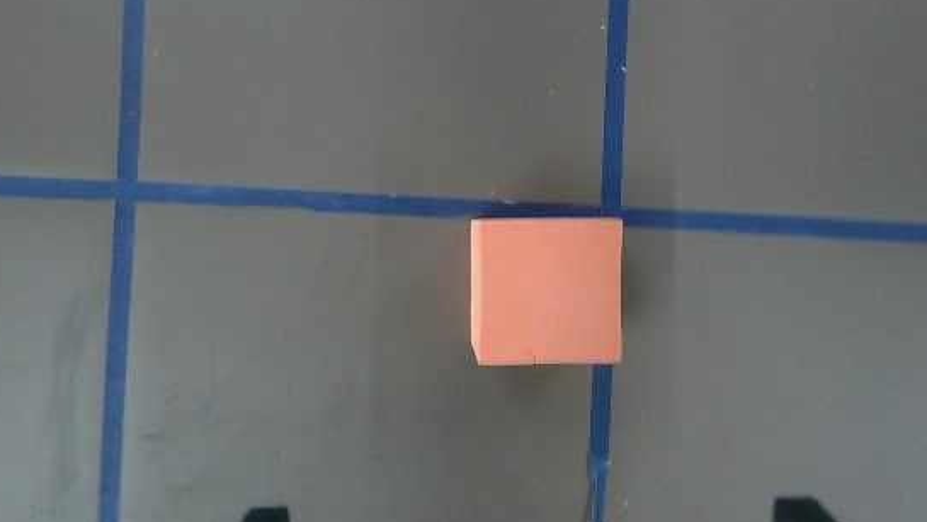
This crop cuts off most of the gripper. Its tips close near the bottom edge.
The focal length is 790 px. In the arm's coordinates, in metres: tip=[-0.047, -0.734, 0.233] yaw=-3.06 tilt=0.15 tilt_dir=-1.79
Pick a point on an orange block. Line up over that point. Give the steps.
Orange block: at (545, 274)
Spot straight below the gripper: (476, 374)
Error right in the image ≈ 0.027 m
Error up in the image ≈ 0.049 m
Image right, in the arm's axes = (cos(yaw), sin(yaw)) = (cos(-3.06), sin(-3.06)) = (-0.997, -0.082)
Image up, in the arm's axes = (-sin(yaw), cos(yaw)) = (0.082, -0.997)
Move = error right · image right + error up · image up = 0.027 · (-0.997, -0.082) + 0.049 · (0.082, -0.997) = (-0.023, -0.051) m
Goal = tip + move = (-0.047, -0.734) + (-0.023, -0.051) = (-0.070, -0.785) m
Length of the move = √((-0.023)² + (-0.051)²) = 0.056 m
Lined up before the move (within 0.02 m)? 0.056 ≥ 0.02, so no
